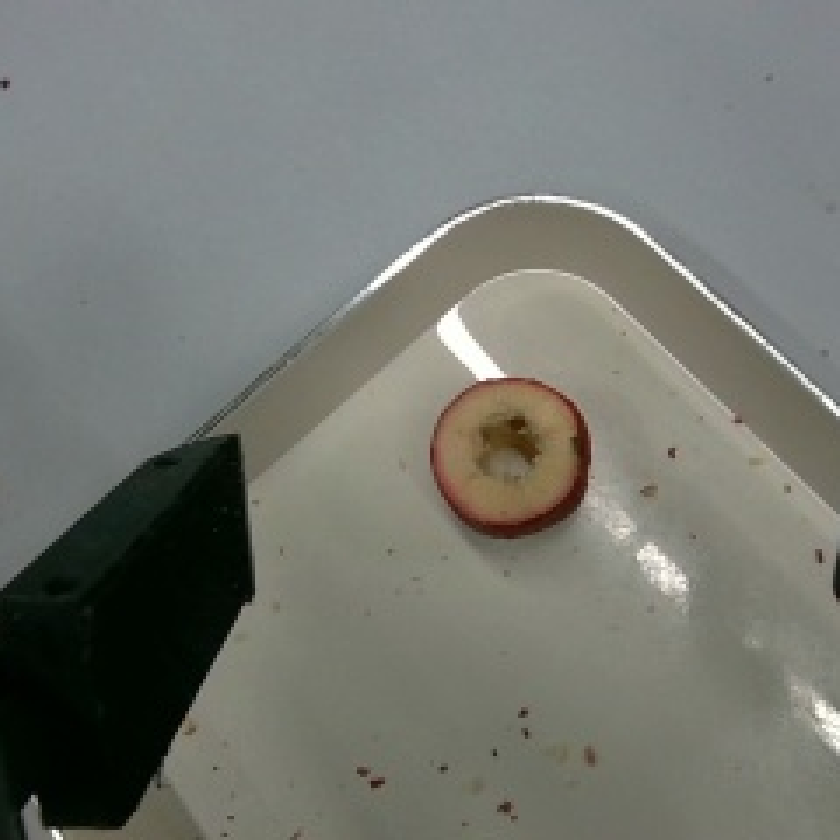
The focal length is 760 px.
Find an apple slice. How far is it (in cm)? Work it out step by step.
Position in the image: (509, 446)
Endpoints: (511, 379), (511, 537)
Span in pixels = 537 - 379 = 158 px
Physical span ≈ 2.8 cm
Distance from the camera = focal length * physical span / span in pixels = 760 * 2.8 / 158 = 13.5 cm
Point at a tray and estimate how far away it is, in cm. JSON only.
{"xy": [607, 677], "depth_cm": 14.1}
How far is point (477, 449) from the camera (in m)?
0.137
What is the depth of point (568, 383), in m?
0.156
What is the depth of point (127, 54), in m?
0.194
